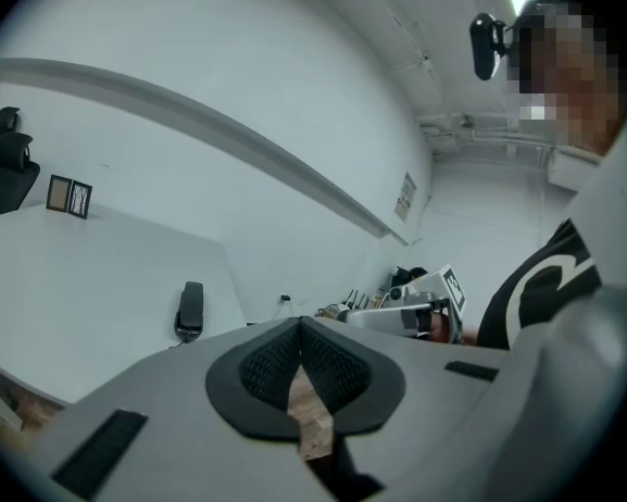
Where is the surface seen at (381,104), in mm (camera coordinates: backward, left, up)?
(-1161, -669, 1353)

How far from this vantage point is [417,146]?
171.4 centimetres

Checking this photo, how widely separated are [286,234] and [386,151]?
1.240 m

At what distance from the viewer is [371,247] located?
6.089ft

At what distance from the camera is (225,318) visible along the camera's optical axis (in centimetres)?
37.9

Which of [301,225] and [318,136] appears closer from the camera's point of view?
[318,136]

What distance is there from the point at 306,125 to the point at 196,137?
2.145 feet

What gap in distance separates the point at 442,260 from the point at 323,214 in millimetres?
1846

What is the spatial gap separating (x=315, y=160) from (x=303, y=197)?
282mm

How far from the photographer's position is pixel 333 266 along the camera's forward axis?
158.3cm

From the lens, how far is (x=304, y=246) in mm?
1309

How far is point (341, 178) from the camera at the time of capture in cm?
113.6

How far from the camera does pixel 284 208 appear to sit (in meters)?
1.100

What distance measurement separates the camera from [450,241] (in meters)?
1.915

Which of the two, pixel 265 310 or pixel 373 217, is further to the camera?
pixel 373 217

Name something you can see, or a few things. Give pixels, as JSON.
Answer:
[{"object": "brown wood-plank floor", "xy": [309, 416]}]

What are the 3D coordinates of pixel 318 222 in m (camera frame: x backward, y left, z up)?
(-1.309, -0.045, 0.233)

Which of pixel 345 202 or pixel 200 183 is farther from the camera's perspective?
pixel 345 202
